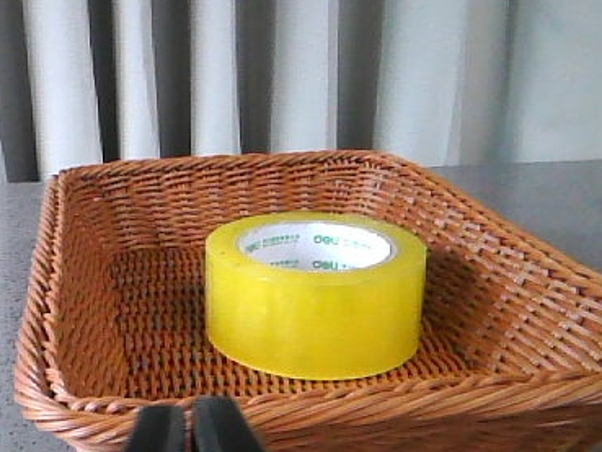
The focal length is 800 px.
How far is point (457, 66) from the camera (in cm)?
73.9
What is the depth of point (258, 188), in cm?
55.6
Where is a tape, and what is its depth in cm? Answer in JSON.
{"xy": [310, 292], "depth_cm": 35.9}
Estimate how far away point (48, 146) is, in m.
0.759
